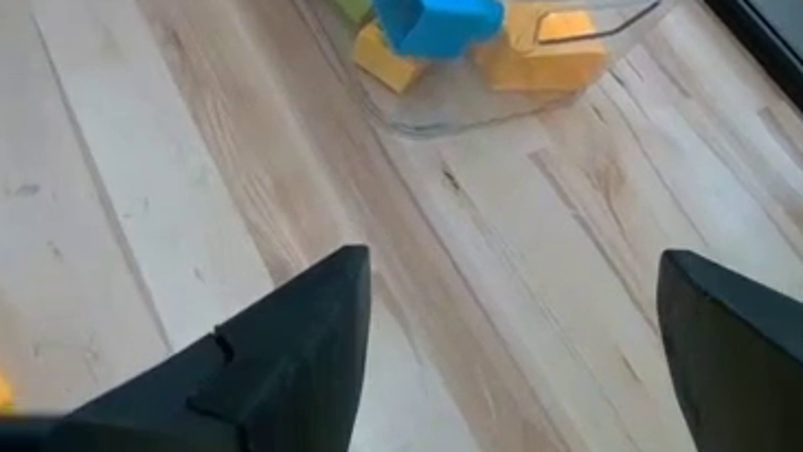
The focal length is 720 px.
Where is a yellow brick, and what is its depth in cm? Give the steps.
Location: (389, 66)
Endpoints: (358, 37), (413, 80)
Size in the image = sqrt((413 - 358)^2 + (80 - 37)^2) = 70 px
Real size ≈ 3.5 cm
Depth = focal length * real size / size in the image = 720 * 3.5 / 70 = 36.0 cm
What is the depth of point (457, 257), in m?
0.324
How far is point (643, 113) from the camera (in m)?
0.439
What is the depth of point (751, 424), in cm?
8.0
